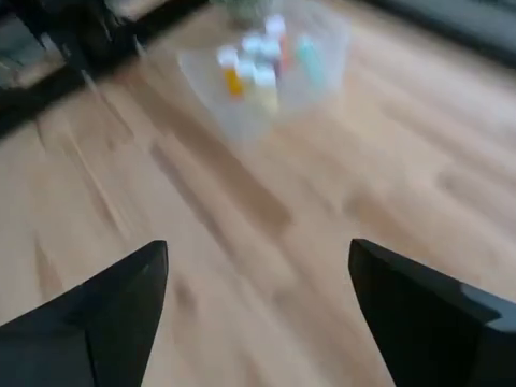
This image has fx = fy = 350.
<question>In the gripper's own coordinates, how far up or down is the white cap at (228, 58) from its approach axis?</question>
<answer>60 millimeters up.</answer>
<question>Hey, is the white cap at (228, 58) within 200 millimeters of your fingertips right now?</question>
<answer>No.</answer>
